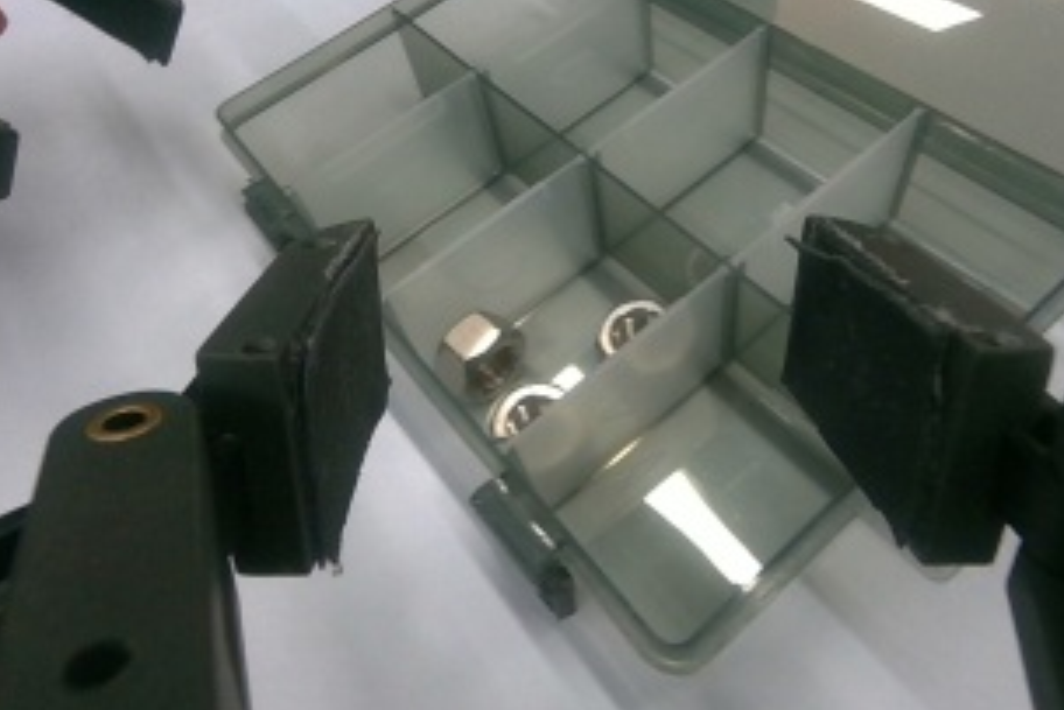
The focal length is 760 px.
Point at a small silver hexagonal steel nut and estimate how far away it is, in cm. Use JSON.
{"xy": [481, 351], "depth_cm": 18.9}
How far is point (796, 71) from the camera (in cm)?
20.8
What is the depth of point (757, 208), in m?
0.223
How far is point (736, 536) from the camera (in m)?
0.171
